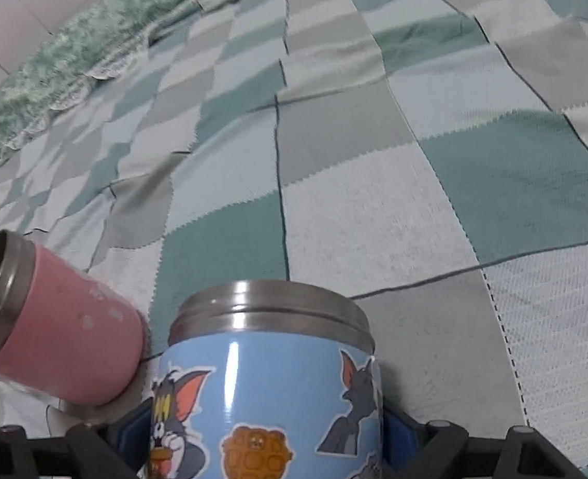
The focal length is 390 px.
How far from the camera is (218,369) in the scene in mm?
92

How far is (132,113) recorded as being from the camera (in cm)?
52.4

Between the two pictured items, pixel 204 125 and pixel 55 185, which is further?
pixel 55 185

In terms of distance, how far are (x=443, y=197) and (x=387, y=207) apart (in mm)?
34

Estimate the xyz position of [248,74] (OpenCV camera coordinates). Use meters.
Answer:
(-0.049, -0.196, 0.424)

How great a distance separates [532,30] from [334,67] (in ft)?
0.639

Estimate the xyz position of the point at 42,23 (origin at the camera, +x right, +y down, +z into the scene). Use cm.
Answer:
(-143.9, -139.7, 168.8)

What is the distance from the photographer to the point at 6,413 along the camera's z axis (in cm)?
25.5

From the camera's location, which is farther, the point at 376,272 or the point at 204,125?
the point at 204,125

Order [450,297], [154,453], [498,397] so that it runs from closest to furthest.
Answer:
[154,453]
[498,397]
[450,297]

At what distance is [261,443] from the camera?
0.081 m

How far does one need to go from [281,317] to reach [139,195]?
29.7 cm

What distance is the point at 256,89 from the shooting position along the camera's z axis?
0.388 metres

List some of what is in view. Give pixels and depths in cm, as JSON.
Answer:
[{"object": "checked bedspread", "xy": [500, 187], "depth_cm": 19.6}, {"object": "light blue cup", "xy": [267, 405], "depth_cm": 8.6}]

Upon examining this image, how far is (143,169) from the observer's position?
377 mm

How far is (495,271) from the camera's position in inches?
6.65

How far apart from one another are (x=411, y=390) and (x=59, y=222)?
442 millimetres

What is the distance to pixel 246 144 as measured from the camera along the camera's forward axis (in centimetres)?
32.8
